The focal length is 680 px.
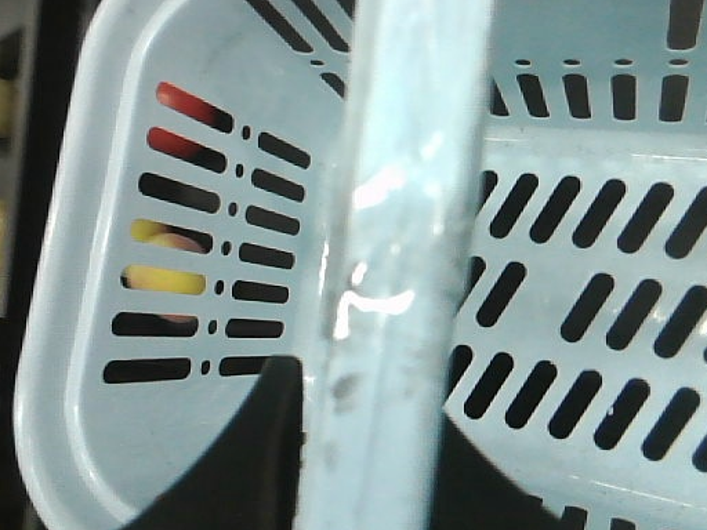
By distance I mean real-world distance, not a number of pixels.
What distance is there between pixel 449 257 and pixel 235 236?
0.218 metres

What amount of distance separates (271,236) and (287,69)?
8.0 centimetres

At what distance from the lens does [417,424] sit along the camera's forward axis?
8.0 cm

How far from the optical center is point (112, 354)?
235 mm

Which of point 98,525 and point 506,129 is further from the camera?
point 506,129

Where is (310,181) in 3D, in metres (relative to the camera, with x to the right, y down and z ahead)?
(-0.021, -0.040, 0.326)

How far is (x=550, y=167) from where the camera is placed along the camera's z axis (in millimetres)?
309

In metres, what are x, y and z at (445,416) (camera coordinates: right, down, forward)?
(0.011, 0.019, 0.087)

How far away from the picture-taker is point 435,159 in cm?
8.1

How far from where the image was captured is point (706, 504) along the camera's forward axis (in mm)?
274

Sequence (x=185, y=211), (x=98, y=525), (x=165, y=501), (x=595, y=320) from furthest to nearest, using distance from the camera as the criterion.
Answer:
(x=595, y=320)
(x=185, y=211)
(x=98, y=525)
(x=165, y=501)

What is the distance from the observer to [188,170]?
251mm

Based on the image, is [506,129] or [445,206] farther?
[506,129]

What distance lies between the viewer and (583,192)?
30.3 cm

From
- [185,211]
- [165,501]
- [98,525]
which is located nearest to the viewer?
[165,501]

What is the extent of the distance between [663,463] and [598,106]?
5.67 inches

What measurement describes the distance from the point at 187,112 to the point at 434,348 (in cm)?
19.8

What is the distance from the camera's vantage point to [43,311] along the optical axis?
21.8 cm

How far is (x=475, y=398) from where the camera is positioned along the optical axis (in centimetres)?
31.7

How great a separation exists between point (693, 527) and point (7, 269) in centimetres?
68.2

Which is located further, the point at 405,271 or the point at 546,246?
the point at 546,246

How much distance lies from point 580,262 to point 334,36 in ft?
0.481

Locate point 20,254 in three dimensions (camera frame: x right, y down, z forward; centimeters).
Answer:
(-36.8, -1.2, 75.1)
